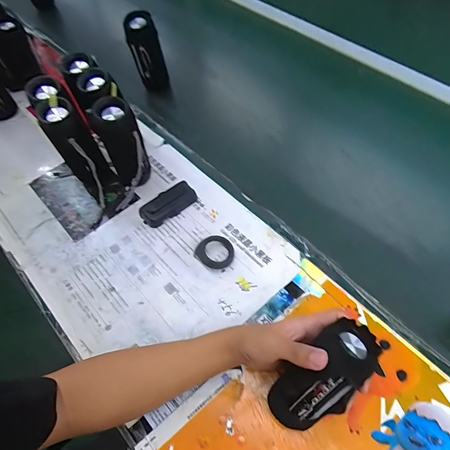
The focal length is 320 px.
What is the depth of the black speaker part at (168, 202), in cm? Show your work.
Opposite edges: (143, 221), (193, 189)
Actual size ≈ 11.0 cm
Apparent size = √((193 − 143)² + (221 − 189)²) = 59 px
Distance = focal length × actual size ÷ apparent size = 320 × 11.0 ÷ 59 = 59.7 cm
